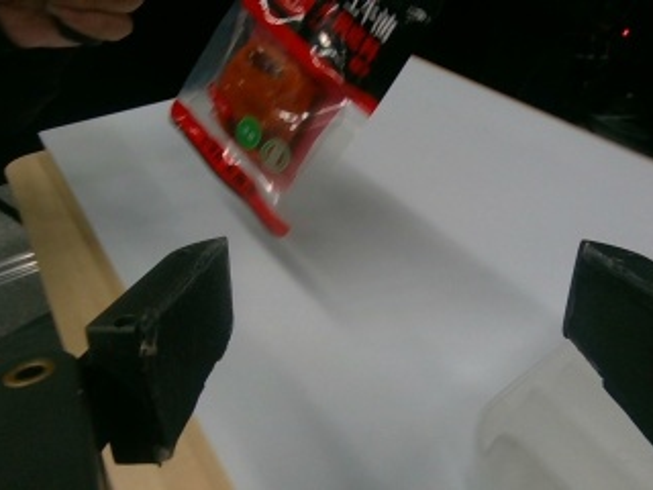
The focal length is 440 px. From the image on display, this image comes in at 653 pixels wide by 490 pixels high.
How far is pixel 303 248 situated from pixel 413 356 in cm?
13.3

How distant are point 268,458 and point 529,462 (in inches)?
5.68

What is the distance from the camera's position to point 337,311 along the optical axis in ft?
1.059

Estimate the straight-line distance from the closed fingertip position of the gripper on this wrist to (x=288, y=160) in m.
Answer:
0.159

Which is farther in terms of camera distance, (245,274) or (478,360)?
(245,274)

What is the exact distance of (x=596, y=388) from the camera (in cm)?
26.3

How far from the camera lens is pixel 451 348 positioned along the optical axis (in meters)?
0.294

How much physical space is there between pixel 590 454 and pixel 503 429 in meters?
0.048

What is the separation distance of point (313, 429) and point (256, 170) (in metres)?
0.157

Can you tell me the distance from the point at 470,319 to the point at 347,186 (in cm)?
18.7

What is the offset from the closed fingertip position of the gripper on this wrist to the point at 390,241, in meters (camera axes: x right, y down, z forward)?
(0.039, -0.011, 0.264)

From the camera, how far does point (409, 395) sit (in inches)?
10.68

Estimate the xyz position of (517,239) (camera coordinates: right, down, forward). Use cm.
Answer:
(16.4, -0.4, 37.2)

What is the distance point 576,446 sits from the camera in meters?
0.240

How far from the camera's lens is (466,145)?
0.488 meters

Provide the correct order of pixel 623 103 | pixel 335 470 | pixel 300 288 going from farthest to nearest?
pixel 623 103
pixel 300 288
pixel 335 470

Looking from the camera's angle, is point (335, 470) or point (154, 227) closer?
point (335, 470)

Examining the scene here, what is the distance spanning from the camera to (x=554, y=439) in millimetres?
243

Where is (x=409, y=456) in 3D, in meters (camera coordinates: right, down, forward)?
(0.046, 0.118, 0.244)

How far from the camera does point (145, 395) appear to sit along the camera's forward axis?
67 mm

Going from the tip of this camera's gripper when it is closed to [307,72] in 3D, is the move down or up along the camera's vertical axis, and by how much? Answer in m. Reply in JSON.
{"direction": "up", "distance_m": 0.099}

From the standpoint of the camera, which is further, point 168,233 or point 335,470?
point 168,233

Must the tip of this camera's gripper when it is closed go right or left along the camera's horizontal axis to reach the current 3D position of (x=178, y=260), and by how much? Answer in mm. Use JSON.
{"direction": "left", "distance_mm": 44}

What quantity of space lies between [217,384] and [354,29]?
0.723 feet

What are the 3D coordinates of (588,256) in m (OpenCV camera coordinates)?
(0.053, 0.002, 0.086)

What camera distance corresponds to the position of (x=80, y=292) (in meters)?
0.361

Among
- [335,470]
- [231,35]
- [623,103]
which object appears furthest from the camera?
[623,103]
